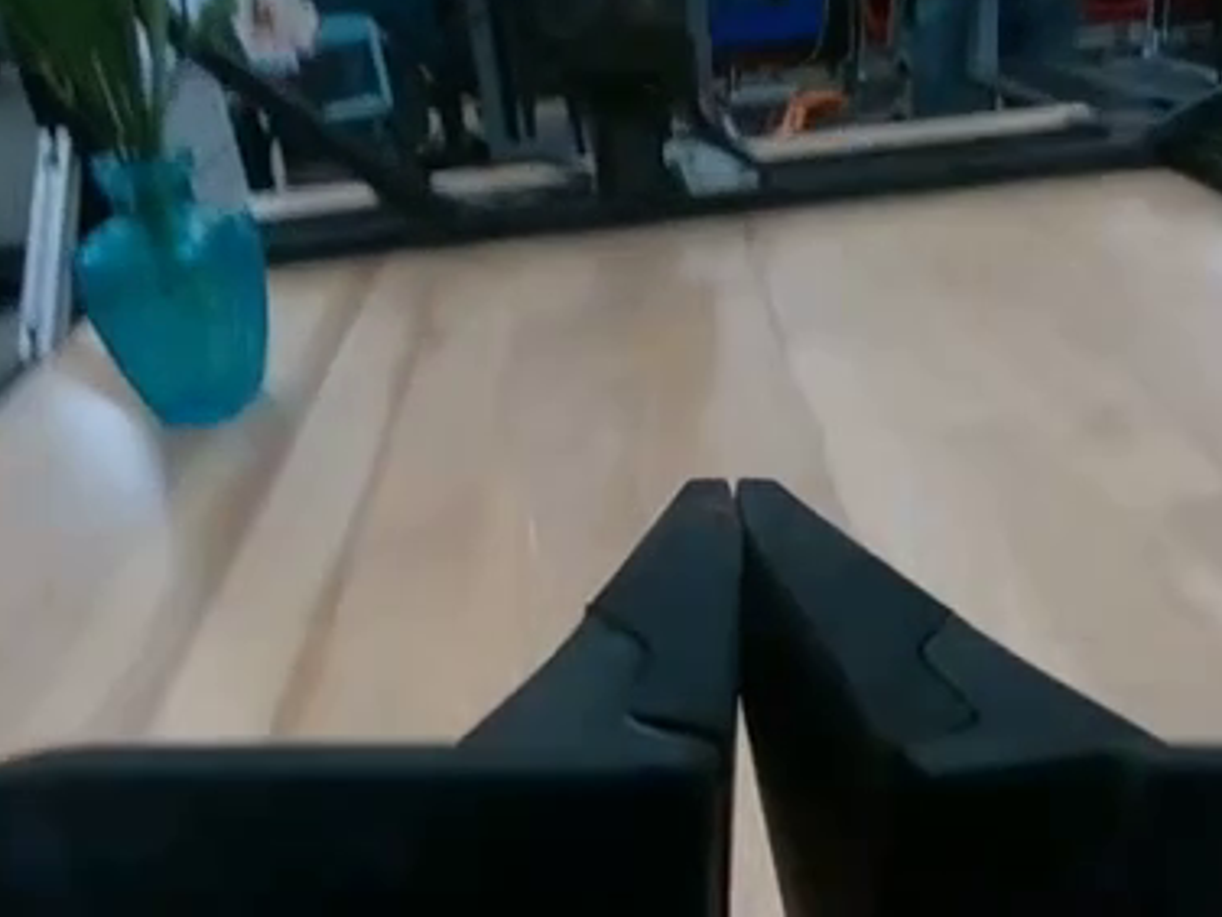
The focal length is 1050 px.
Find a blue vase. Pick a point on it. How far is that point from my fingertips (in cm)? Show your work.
Where the fingertips would meet: pixel (739, 518), depth ≈ 10.9 cm
Blue vase: pixel (173, 255), depth ≈ 47.7 cm
Forward = object depth − fingertip depth = 47.7 − 10.9 = 36.8 cm
Right of the fingertips ≈ -22.2 cm
Down from the fingertips ≈ -5.7 cm
Total distance = √(forward² + right² + down²) = √(36.8² + (-22.2)² + (-5.7)²) = 43.4 cm
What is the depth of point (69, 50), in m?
0.421
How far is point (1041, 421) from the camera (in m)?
0.436
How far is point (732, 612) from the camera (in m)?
0.075
